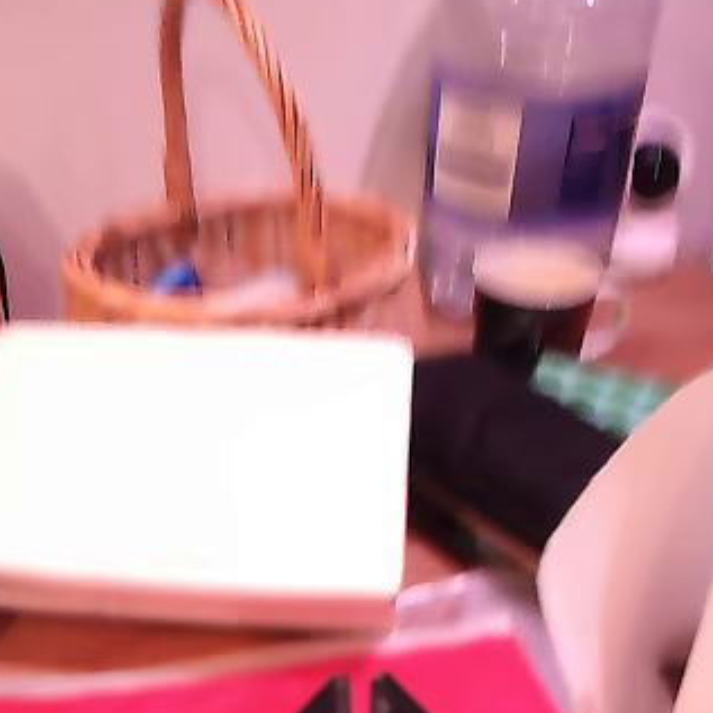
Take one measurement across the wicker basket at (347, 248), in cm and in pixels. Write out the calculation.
Physical size ≈ 15.1 cm
Opposite edges: (238, 324), (244, 4)
Size in pixels = √((244 - 238)² + (324 - 4)²) = 320 px
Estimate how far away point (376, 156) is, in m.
0.808
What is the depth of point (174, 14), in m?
0.563
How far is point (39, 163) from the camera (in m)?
0.676
